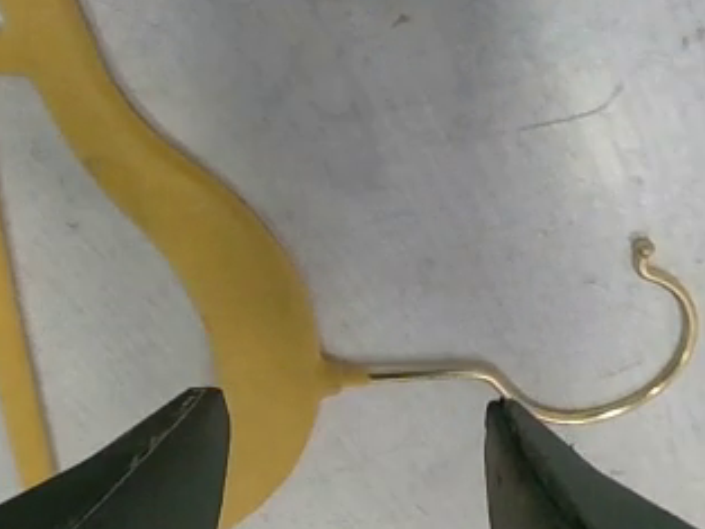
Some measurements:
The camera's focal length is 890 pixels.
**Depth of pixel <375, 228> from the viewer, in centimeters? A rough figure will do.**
18cm

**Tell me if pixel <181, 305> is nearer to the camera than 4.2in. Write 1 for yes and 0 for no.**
0

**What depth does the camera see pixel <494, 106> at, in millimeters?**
166mm

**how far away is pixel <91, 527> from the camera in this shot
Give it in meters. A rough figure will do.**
0.09m

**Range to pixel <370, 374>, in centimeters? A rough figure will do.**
20cm

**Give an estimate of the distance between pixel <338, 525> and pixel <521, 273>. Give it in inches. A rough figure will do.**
4in

